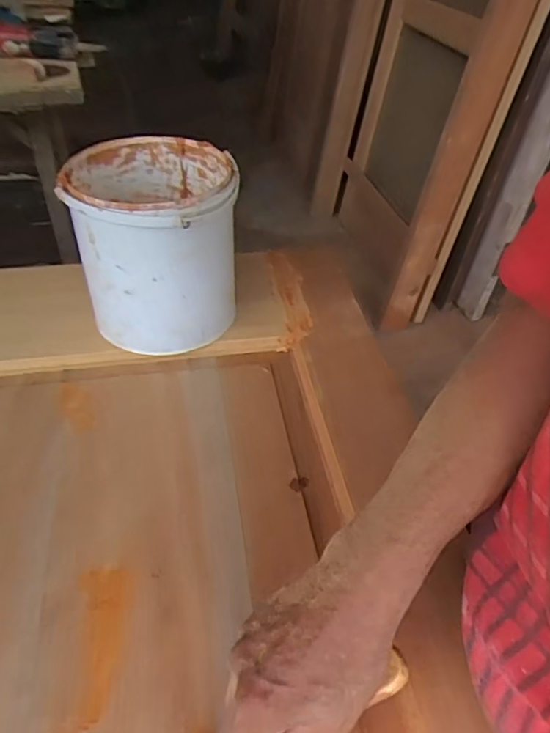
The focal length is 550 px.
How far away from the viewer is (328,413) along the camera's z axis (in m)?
0.590

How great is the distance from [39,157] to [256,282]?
1.210m

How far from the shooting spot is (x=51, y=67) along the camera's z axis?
1.236 metres

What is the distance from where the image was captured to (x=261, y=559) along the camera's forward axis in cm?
47.0

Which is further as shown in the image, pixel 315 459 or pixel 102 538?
pixel 315 459

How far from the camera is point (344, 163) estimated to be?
7.583 feet

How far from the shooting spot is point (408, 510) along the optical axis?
1.048ft

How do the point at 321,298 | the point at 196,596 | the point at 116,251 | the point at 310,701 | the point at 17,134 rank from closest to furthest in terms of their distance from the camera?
1. the point at 310,701
2. the point at 196,596
3. the point at 116,251
4. the point at 321,298
5. the point at 17,134

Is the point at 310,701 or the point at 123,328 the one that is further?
the point at 123,328

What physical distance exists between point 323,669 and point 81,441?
0.349 metres

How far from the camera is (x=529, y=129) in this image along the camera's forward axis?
5.082 ft

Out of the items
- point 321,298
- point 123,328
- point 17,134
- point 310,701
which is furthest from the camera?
point 17,134

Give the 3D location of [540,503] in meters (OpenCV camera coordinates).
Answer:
(0.139, 0.072, 0.288)

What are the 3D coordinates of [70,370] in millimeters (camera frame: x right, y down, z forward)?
(-237, 5, 636)

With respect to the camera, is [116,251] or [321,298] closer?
[116,251]

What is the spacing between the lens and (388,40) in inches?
76.05

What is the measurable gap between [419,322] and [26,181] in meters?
1.381

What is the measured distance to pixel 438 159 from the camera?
1.523 metres

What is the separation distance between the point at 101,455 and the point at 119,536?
0.094 metres

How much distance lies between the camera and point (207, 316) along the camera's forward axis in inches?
25.12

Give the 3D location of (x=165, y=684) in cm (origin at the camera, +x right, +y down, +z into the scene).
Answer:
(-7.8, 22.7, 39.3)

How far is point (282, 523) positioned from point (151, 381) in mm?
232

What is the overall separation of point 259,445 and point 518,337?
0.960 ft
